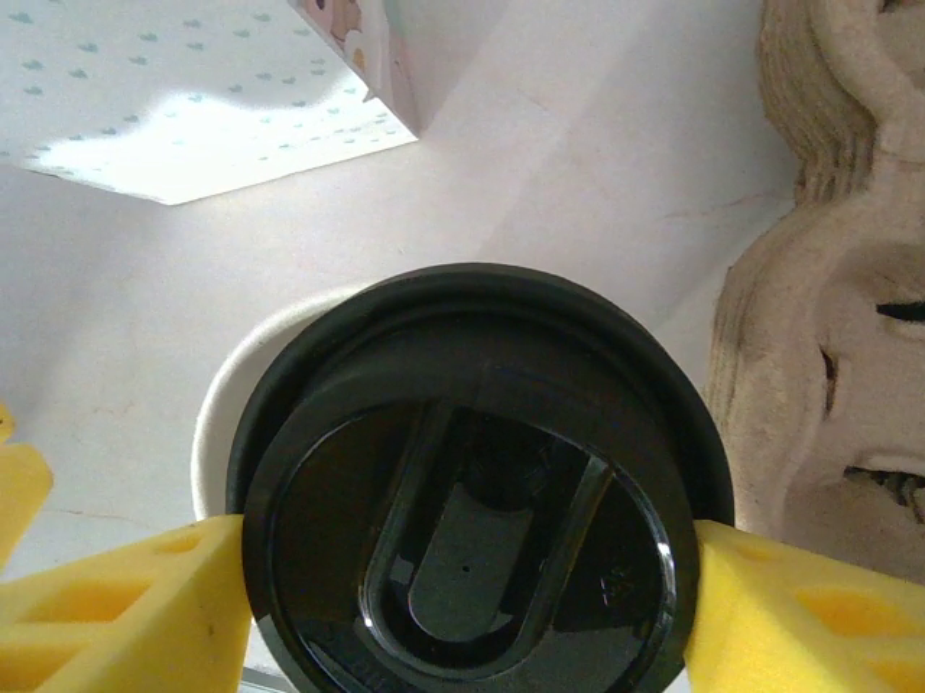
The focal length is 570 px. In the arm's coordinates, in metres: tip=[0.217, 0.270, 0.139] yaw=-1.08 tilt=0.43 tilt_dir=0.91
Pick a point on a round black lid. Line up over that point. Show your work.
Round black lid: pixel (463, 477)
Spot straight below the gripper: (467, 549)
Gap right in the image ≈ 0.000 m
Gap up in the image ≈ 0.016 m
Image right, in the arm's axes = (cos(yaw), sin(yaw)) = (cos(-1.08), sin(-1.08)) = (0.471, -0.882)
Image up, in the arm's axes = (-sin(yaw), cos(yaw)) = (0.882, 0.471)
Move = gap right · image right + gap up · image up = 0.000 · (0.471, -0.882) + 0.016 · (0.882, 0.471) = (0.014, 0.008) m
New position = tip + move = (0.217, 0.270) + (0.014, 0.008) = (0.231, 0.278) m
Length of the move = √(0.014² + 0.008²) = 0.016 m
Lined up to begin with (within 0.02 m)? 0.016 < 0.02, so yes
